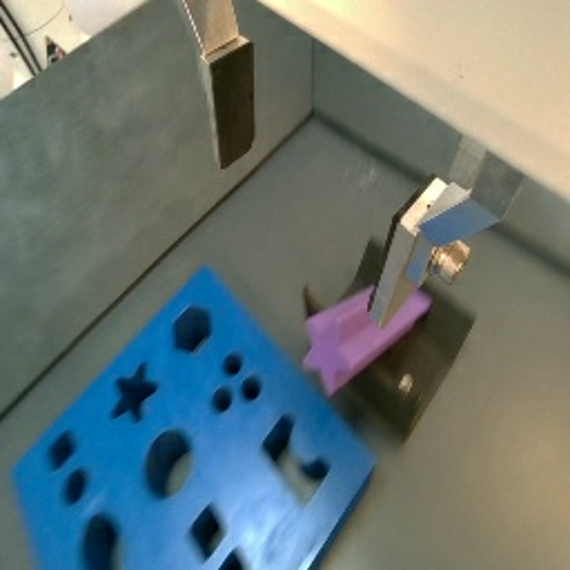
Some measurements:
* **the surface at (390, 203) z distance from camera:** 445 mm.
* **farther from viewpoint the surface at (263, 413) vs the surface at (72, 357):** The surface at (72, 357).
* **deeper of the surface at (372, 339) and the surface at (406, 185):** The surface at (406, 185).
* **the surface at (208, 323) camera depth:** 375 mm.
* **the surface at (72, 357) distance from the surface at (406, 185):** 448 mm.
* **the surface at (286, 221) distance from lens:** 460 mm.
